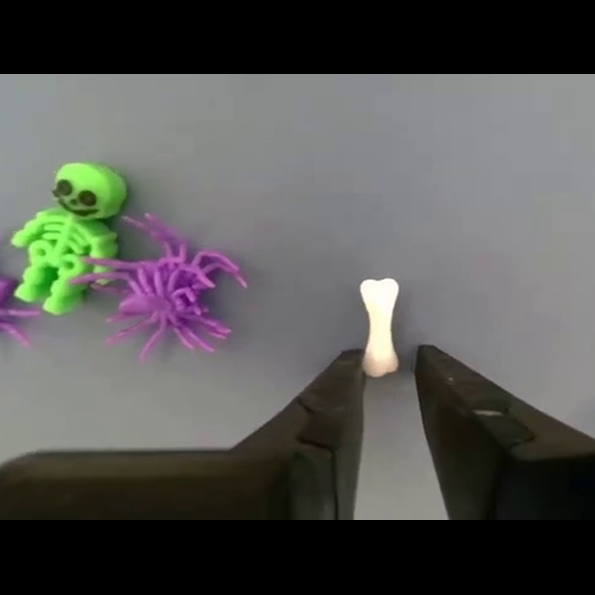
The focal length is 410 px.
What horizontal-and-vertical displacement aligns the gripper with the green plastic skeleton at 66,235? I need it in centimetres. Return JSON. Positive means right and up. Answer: {"right_cm": -7.1, "up_cm": 3.8}
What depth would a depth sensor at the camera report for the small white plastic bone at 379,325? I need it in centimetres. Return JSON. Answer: {"result_cm": 10.1}
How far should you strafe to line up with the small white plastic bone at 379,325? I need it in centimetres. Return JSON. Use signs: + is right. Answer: {"right_cm": -0.4}
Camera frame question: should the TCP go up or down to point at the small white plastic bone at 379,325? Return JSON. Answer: {"result": "up"}
